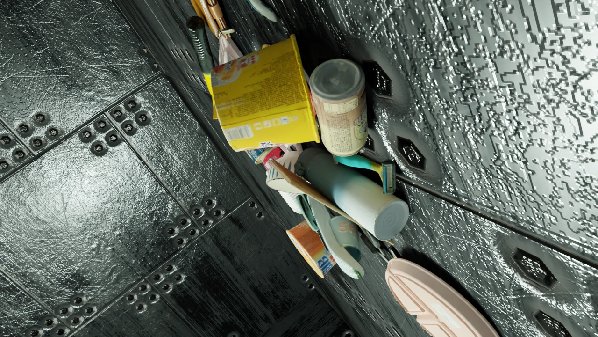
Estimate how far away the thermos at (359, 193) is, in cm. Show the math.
Edges: (304, 150), (402, 229)
Actual size parallel to the image plane ≈ 19.6 cm
Apparent size = sqrt((402 - 304)^2 + (229 - 150)^2) = 126 px
Focal length ≈ 430 px
Depth = focal length * actual size / apparent size = 430 * 19.6 / 126 = 66.9 cm
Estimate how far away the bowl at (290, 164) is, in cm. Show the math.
Edges: (292, 150), (292, 193)
Actual size parallel to the image plane ≈ 8.4 cm
Apparent size = 193 - 150 = 43 px
Depth = focal length * actual size / apparent size = 430 * 8.4 / 43 = 84.0 cm
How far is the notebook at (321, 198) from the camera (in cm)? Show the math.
Edges: (274, 168), (364, 227)
Actual size parallel to the image plane ≈ 18.2 cm
Apparent size = sqrt((364 - 274)^2 + (227 - 168)^2) = 108 px
Depth = focal length * actual size / apparent size = 430 * 18.2 / 108 = 72.5 cm
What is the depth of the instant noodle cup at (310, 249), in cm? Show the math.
Edges: (296, 225), (328, 271)
Actual size parallel to the image plane ≈ 14.1 cm
Apparent size = sqrt((328 - 296)^2 + (271 - 225)^2) = 56 px
Depth = focal length * actual size / apparent size = 430 * 14.1 / 56 = 108.3 cm
